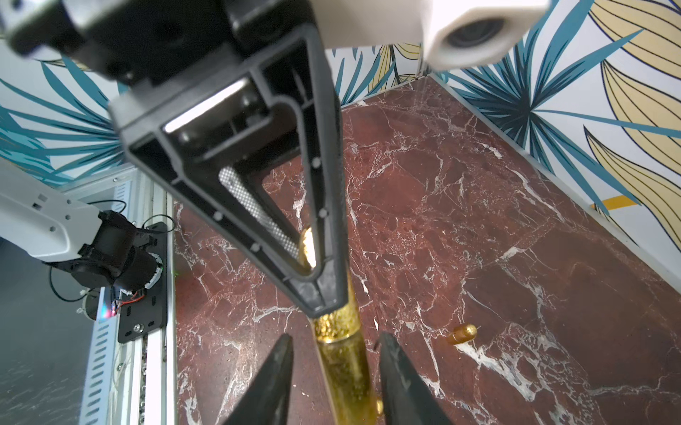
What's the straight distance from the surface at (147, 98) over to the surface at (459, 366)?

406 mm

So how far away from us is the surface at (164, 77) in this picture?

67 mm

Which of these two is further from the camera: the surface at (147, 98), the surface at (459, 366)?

the surface at (459, 366)

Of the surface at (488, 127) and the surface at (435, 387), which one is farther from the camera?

the surface at (488, 127)

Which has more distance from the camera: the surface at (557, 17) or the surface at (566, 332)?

the surface at (557, 17)

